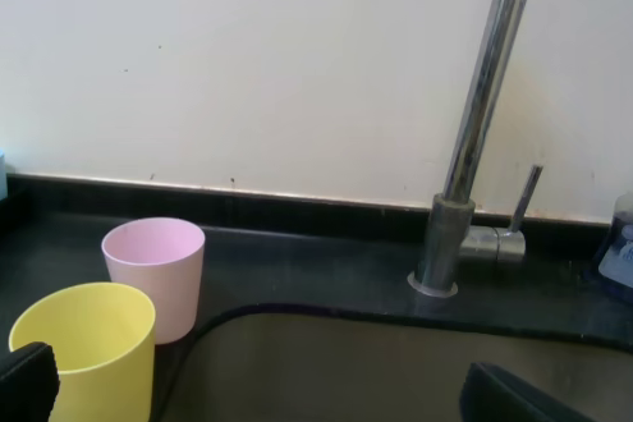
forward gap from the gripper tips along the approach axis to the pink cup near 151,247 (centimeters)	22.3
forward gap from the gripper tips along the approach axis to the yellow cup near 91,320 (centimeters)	13.0
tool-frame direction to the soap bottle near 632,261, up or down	down
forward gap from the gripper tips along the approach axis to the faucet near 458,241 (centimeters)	25.5
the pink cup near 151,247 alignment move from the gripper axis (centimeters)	left by 9.2, down by 10.0
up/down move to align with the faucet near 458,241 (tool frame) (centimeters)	down by 11.0
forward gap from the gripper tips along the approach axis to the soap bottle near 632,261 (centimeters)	25.9
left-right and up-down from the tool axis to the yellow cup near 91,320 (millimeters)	left by 107, down by 97
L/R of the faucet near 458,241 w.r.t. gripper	right
